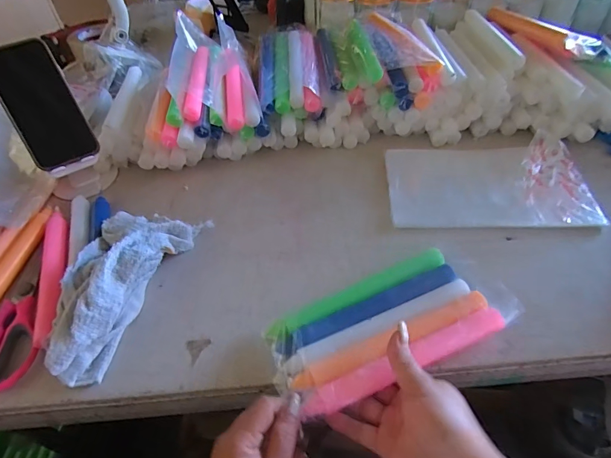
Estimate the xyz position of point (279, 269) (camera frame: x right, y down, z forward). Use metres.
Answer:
(-0.031, 0.048, 0.457)

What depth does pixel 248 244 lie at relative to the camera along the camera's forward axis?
490mm

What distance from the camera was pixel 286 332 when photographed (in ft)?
1.250

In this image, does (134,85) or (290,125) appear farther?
(134,85)

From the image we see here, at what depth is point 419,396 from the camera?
29.0 cm

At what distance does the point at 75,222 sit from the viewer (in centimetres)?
51.5

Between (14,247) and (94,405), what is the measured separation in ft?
0.826

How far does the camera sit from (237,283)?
0.448 metres

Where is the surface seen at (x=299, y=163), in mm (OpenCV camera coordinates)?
(-10, -102, 599)

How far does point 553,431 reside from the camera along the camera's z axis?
0.827m

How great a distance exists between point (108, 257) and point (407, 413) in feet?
1.085

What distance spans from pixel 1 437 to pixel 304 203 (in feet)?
2.663

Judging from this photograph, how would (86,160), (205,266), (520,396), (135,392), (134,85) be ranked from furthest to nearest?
1. (520,396)
2. (134,85)
3. (86,160)
4. (205,266)
5. (135,392)

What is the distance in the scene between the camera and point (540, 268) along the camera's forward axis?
0.431 metres

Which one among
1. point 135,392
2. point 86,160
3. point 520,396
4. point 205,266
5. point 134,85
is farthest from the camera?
point 520,396

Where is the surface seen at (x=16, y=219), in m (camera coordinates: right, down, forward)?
(-0.376, -0.012, 0.504)

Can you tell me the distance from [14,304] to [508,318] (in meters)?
0.527

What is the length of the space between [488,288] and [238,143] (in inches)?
15.61

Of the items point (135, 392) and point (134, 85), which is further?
point (134, 85)

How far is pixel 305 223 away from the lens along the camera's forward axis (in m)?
0.506

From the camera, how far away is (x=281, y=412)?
0.312m

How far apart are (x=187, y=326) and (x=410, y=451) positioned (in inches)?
9.75

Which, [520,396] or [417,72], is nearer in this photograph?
[417,72]
